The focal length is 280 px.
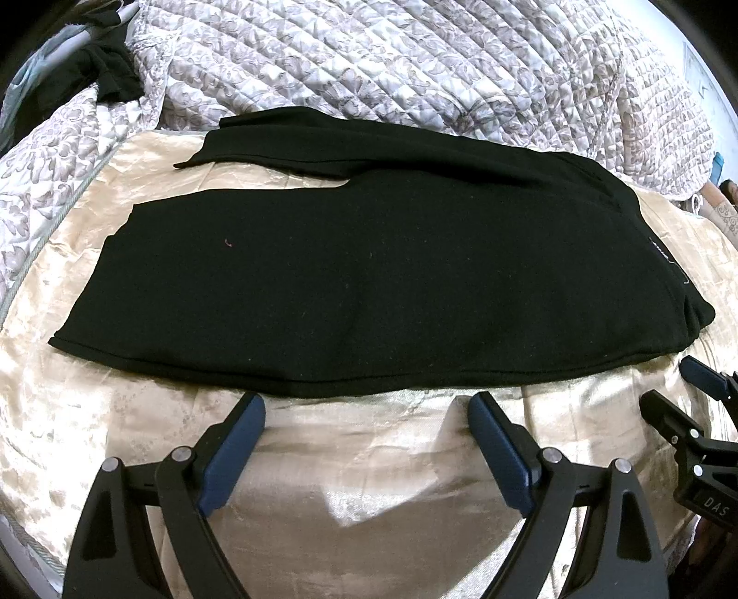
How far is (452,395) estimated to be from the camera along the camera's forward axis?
11.4cm

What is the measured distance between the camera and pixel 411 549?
7.4cm

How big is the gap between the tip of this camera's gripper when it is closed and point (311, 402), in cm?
2.8

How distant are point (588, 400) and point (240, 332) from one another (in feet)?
0.582

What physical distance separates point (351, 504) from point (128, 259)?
211 millimetres

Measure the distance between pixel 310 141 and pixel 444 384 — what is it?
0.256 m

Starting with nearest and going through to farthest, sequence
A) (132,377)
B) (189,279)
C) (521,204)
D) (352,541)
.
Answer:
(352,541), (132,377), (189,279), (521,204)

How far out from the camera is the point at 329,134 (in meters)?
0.241

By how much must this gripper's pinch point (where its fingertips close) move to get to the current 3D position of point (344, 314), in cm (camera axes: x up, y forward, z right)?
(3.6, 0.5, -0.9)

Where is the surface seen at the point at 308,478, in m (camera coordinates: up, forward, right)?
(-0.061, 0.091, -0.021)

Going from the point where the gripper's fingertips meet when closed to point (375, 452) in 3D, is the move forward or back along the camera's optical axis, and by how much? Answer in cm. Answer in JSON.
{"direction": "back", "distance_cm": 3.1}

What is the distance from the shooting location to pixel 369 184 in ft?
0.710

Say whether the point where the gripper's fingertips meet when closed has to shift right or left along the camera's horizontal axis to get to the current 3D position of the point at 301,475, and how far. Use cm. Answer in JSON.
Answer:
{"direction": "left", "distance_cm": 2.3}

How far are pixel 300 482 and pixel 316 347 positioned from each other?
0.060 metres

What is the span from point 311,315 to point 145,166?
0.310 metres

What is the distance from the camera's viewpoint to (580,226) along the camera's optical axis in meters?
0.185

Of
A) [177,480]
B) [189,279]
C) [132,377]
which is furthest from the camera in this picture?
[189,279]

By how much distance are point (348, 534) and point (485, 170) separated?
28.4 cm

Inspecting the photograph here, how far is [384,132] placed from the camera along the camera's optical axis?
27.1 cm

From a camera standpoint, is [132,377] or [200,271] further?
[200,271]

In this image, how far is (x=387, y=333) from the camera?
0.420 ft

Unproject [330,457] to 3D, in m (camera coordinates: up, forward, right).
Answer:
(-0.054, 0.097, -0.013)

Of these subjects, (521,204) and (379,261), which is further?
(521,204)

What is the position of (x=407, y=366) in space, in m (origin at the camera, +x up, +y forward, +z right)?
(-0.022, 0.119, 0.018)

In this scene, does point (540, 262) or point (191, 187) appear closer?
point (540, 262)

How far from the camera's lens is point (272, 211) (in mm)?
191

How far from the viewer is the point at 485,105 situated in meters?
0.300
